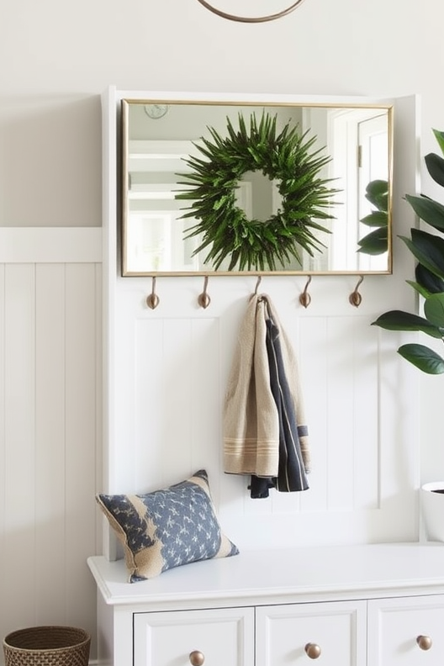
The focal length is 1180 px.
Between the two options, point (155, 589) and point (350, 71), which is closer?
point (155, 589)

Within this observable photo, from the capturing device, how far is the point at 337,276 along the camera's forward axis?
146 inches

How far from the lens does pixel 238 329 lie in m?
3.64

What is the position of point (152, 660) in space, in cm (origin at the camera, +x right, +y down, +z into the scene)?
(-19, 88, 322)

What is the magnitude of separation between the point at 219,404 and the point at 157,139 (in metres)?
0.83

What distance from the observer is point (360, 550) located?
3.66 metres

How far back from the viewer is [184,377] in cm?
361

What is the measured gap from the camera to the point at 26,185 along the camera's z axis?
3.59m

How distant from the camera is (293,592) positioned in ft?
10.7

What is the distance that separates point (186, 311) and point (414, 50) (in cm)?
116

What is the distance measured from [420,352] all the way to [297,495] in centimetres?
59

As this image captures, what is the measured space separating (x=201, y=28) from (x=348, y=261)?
865 mm

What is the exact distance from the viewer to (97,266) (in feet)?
12.0

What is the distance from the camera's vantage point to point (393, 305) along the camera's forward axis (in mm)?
3769

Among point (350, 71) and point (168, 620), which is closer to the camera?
point (168, 620)

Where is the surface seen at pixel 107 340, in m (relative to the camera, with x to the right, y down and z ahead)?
(-0.34, 0.02, 3.53)

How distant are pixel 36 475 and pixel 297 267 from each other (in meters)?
1.02

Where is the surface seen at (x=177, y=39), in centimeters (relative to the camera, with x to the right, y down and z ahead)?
(-14, -92, 367)

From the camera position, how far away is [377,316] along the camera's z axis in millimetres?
3753

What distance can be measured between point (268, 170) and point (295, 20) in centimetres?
55
